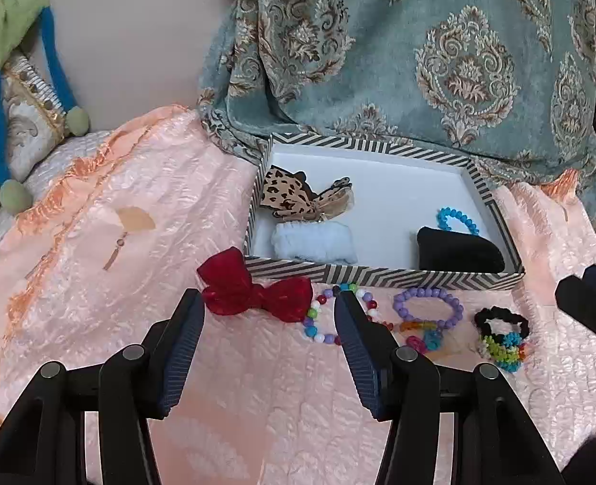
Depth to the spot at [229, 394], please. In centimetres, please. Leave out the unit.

21.0

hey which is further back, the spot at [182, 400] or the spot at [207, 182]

spot at [207, 182]

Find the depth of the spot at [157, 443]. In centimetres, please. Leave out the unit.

17.2

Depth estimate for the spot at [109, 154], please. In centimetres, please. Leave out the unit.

43.2

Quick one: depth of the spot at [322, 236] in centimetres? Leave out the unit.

29.0

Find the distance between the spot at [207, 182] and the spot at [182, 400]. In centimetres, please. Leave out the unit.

28.4

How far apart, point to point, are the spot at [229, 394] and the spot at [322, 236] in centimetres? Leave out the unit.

16.9

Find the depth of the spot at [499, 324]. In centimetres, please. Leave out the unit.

26.5

